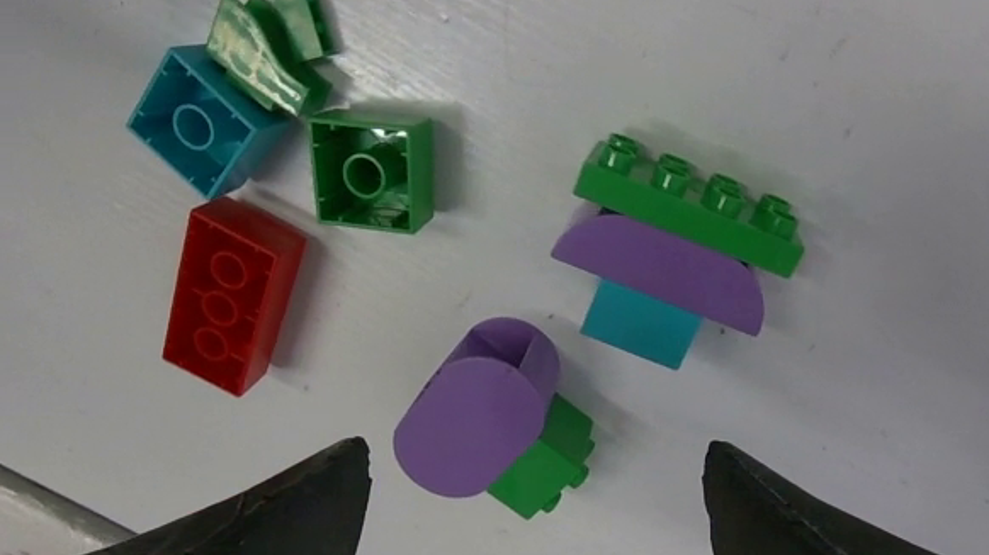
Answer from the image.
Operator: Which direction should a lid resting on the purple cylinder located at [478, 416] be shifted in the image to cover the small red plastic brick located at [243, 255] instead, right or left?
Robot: Left.
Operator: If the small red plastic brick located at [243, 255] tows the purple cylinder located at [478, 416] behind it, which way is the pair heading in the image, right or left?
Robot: Left.
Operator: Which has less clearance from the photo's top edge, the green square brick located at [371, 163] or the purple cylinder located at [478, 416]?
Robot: The green square brick.
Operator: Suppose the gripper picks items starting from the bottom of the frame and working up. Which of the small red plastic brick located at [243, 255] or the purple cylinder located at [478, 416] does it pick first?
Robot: The purple cylinder.
